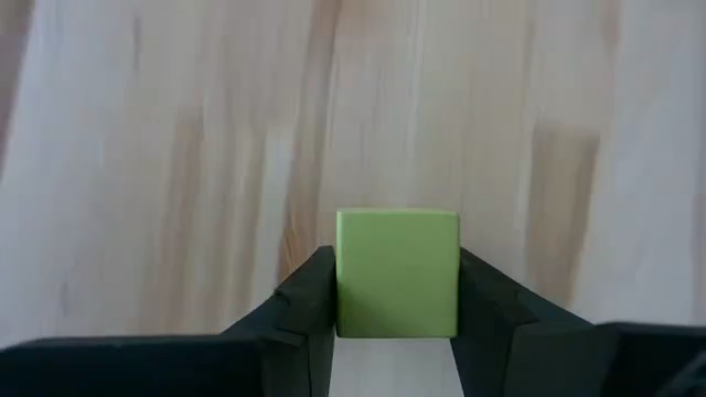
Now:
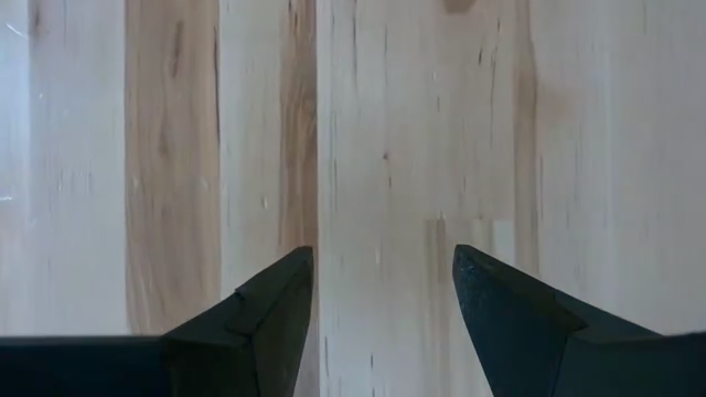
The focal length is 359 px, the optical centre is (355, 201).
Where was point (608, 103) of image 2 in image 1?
[420, 30]
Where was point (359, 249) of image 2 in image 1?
[79, 143]
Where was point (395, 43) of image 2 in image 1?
out of view
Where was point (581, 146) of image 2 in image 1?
[385, 69]
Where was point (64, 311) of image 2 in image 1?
out of view
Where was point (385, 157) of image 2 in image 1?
[140, 33]
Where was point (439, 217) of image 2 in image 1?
[199, 120]
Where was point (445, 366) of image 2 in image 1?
[175, 314]
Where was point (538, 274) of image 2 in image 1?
[315, 209]
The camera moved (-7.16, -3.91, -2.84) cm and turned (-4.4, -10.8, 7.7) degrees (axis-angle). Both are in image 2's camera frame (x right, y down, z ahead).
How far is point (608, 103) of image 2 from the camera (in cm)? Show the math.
Same point in image 1: (420, 30)
Lens distortion: small
Corrected for the turn = (420, 30) rotated by (4.4, 10.8, -7.7) degrees = (469, -28)
Shift in x = 469 - 608 = -139 px
Pixels from centre = 469 - 355 = 114 px
Depth = (focal length * move right - pixels from centre * move ahead) / shift = (359 * (-7.16) - 114 * (-2.84)) / (-139) = (-2570.44 - (-323.76)) / (-139) = -2246.68 / (-139) = 16.2 cm
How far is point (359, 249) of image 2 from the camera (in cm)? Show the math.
Same point in image 1: (79, 143)
Lens distortion: small
Corrected for the turn = (79, 143) rotated by (4.4, 10.8, -7.7) degrees = (165, 152)
Shift in x = 165 - 359 = -194 px
Pixels from centre = 165 - 355 = -190 px
Depth = (focal length * move right - pixels from centre * move ahead) / shift = (359 * (-7.16) - (-190) * (-2.84)) / (-194) = (-2570.44 - 539.6) / (-194) = -3110.04 / (-194) = 16.0 cm
